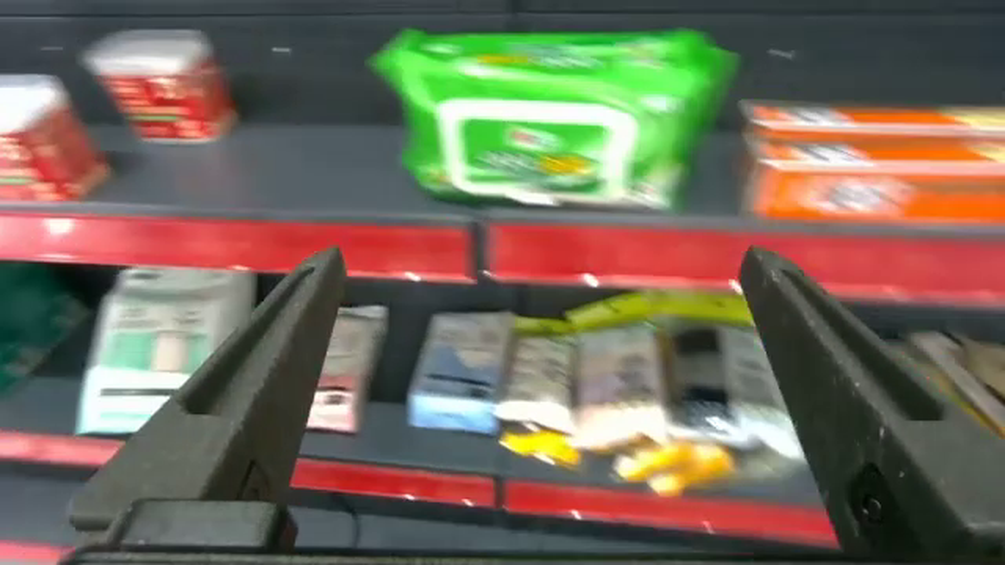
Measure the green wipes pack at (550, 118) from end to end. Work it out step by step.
Physical span ≈ 18.8 cm
Opposite edges: (407, 118), (708, 118)
Span in the image = 708 − 407 = 301 px
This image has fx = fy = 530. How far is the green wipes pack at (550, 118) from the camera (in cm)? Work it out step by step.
Distance from the camera = focal length × physical span ÷ span in the image = 530 × 18.8 ÷ 301 = 33.1 cm
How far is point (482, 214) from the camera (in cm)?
37.6
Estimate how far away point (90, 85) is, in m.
0.634
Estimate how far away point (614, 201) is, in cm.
35.9
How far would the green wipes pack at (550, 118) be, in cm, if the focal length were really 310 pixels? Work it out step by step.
Distance from the camera = focal length × physical span ÷ span in the image = 310 × 18.8 ÷ 301 = 19.4 cm
